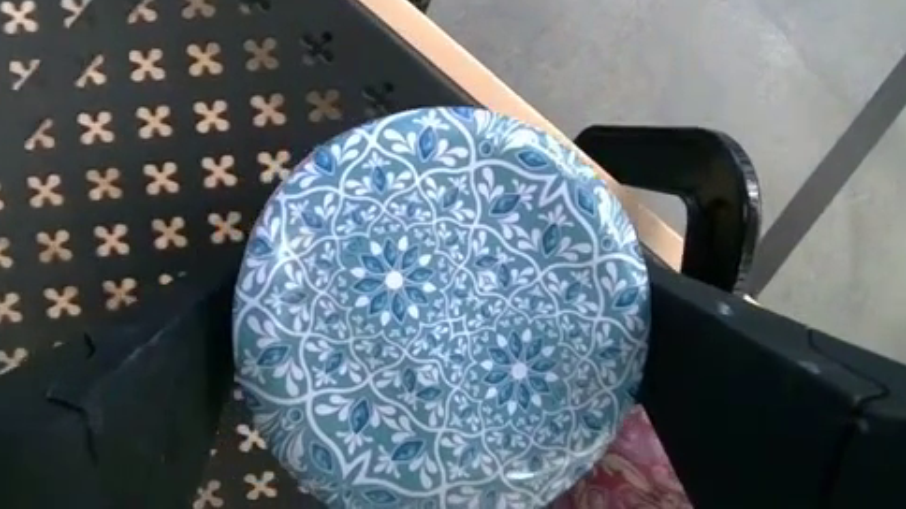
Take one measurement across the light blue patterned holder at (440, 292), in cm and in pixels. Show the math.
Real span ≈ 6.0 cm
Edges: (234, 307), (646, 307)
Span in pixels = 646 - 234 = 412 px
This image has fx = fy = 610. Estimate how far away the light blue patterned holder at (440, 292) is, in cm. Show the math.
Distance = focal length · real span / span in pixels = 610 · 6.0 / 412 = 8.9 cm
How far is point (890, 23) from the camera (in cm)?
114.8
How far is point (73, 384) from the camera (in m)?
0.061
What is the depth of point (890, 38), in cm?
115.0
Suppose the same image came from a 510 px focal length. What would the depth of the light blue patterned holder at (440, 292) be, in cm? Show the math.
Distance = focal length · real span / span in pixels = 510 · 6.0 / 412 = 7.4 cm
